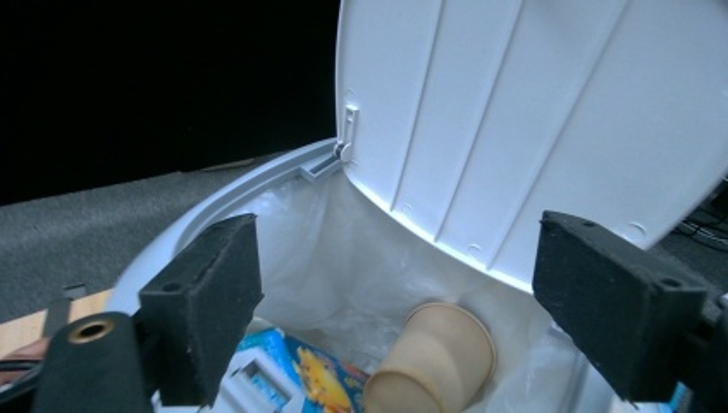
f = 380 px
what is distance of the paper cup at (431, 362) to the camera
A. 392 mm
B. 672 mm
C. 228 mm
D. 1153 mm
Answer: C
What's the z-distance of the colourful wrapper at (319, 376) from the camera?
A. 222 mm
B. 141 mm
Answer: A
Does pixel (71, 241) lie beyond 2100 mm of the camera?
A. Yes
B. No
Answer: B
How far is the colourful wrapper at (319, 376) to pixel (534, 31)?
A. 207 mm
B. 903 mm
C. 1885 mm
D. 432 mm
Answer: A
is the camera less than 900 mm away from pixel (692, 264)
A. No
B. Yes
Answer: A
